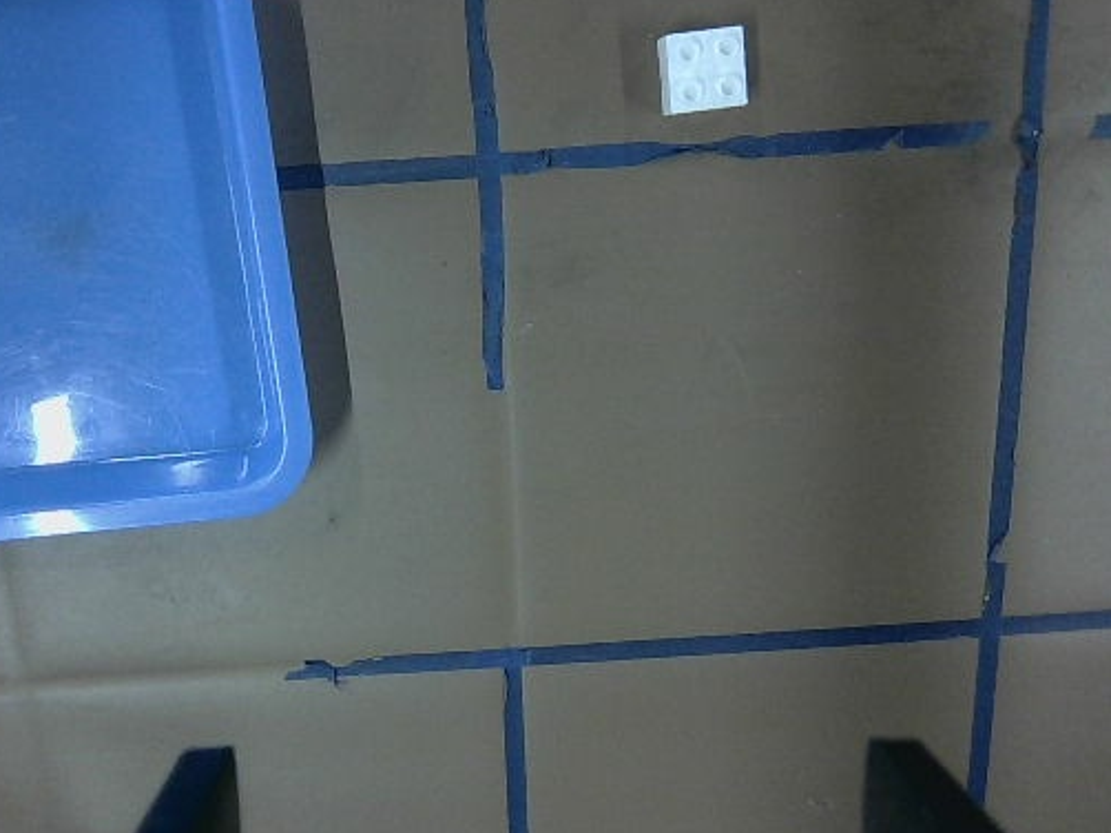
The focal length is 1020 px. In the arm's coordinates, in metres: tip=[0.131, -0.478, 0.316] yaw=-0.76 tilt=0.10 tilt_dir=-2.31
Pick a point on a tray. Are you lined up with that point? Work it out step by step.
Tray: pixel (29, 326)
Where the gripper would land: (495, 385)
Error right in the image ~ -0.210 m
Error up in the image ~ 0.032 m
Image right, in the arm's axes = (cos(yaw), sin(yaw)) = (cos(-0.76), sin(-0.76)) = (0.725, -0.689)
Image up, in the arm's axes = (-sin(yaw), cos(yaw)) = (0.689, 0.725)
Move = error right * image right + error up * image up = -0.210 * (0.725, -0.689) + 0.032 * (0.689, 0.725) = (-0.130, 0.168) m
New position = tip + move = (0.131, -0.478) + (-0.130, 0.168) = (0.001, -0.310) m
Length of the move = sqrt((-0.130)**2 + 0.168**2) = 0.212 m
Lined up (within 0.02 m)? 0.212 >= 0.02, so no
